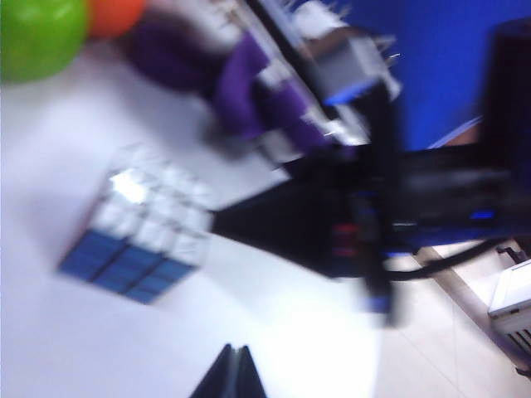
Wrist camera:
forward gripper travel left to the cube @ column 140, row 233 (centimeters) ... 8.6
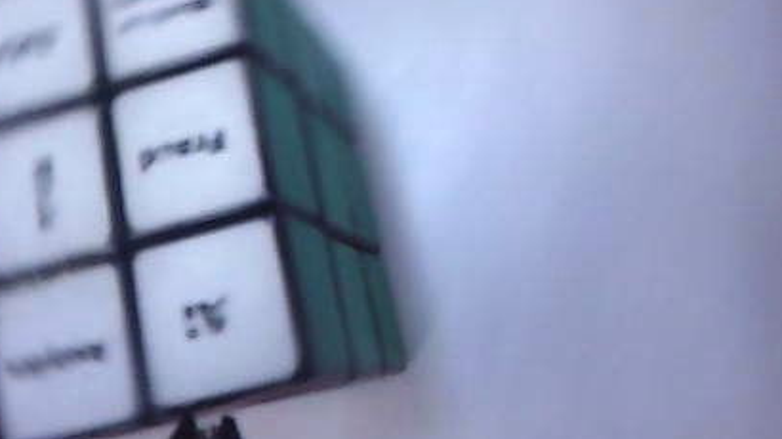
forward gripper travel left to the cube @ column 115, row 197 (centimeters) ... 2.0
